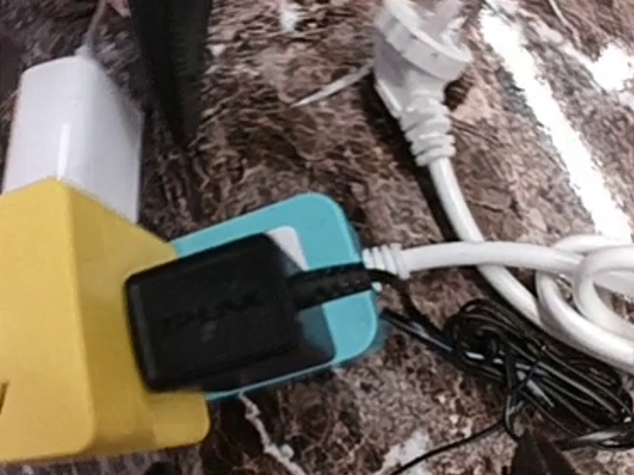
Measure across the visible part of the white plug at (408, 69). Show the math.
Physical size ≈ 2.9 cm
Endpoints: (374, 69), (463, 69)
Size in pixels = 463 - 374 = 89 px
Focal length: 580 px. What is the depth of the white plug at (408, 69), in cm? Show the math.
Depth = focal length · physical size / size in pixels = 580 · 2.9 / 89 = 18.9 cm
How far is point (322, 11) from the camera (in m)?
0.220
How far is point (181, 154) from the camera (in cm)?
21.4
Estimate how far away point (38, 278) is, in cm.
11.0
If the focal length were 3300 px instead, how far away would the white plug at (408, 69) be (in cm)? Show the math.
Depth = focal length · physical size / size in pixels = 3300 · 2.9 / 89 = 107.5 cm
